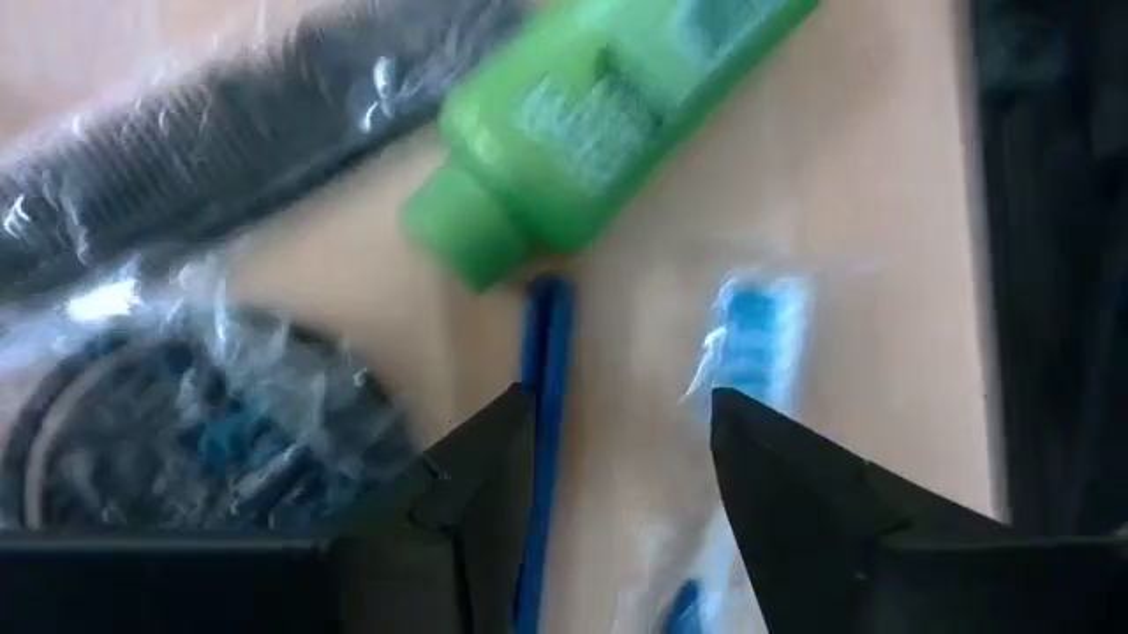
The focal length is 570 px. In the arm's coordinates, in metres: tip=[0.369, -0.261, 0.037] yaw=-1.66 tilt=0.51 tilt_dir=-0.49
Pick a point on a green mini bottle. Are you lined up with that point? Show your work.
Green mini bottle: pixel (591, 115)
Spot straight below the gripper: (594, 416)
Error right in the picture ≈ -0.008 m
Error up in the picture ≈ 0.057 m
Picture right, in the arm's axes = (cos(yaw), sin(yaw)) = (cos(-1.66), sin(-1.66)) = (-0.089, -0.996)
Picture up, in the arm's axes = (-sin(yaw), cos(yaw)) = (0.996, -0.089)
Move = error right × picture right + error up × picture up = -0.008 × (-0.089, -0.996) + 0.057 × (0.996, -0.089) = (0.057, 0.003) m
New position = tip + move = (0.369, -0.261) + (0.057, 0.003) = (0.426, -0.258) m
Distance to move = √(0.057² + 0.003²) = 0.057 m
Lined up (within 0.02 m)? 0.057 ≥ 0.02, so no
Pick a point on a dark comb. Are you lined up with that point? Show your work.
Dark comb: pixel (210, 143)
Spot straight below the gripper: (594, 416)
Error right in the picture ≈ -0.080 m
Error up in the picture ≈ 0.056 m
Picture right, in the arm's axes = (cos(yaw), sin(yaw)) = (cos(-1.66), sin(-1.66)) = (-0.089, -0.996)
Picture up, in the arm's axes = (-sin(yaw), cos(yaw)) = (0.996, -0.089)
Move = error right × picture right + error up × picture up = -0.080 × (-0.089, -0.996) + 0.056 × (0.996, -0.089) = (0.063, 0.075) m
New position = tip + move = (0.369, -0.261) + (0.063, 0.075) = (0.432, -0.186) m
Distance to move = √(0.063² + 0.075²) = 0.098 m
Lined up (within 0.02 m)? 0.098 ≥ 0.02, so no
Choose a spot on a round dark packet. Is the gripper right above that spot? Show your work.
Round dark packet: pixel (159, 423)
Spot straight below the gripper: (594, 416)
Error right in the picture ≈ -0.086 m
Error up in the picture ≈ 0.000 m
Picture right, in the arm's axes = (cos(yaw), sin(yaw)) = (cos(-1.66), sin(-1.66)) = (-0.089, -0.996)
Picture up, in the arm's axes = (-sin(yaw), cos(yaw)) = (0.996, -0.089)
Move = error right × picture right + error up × picture up = -0.086 × (-0.089, -0.996) + 0.000 × (0.996, -0.089) = (0.008, 0.086) m
New position = tip + move = (0.369, -0.261) + (0.008, 0.086) = (0.377, -0.175) m
Distance to move = √(0.008² + 0.086²) = 0.086 m
Lined up (within 0.02 m)? 0.086 ≥ 0.02, so no
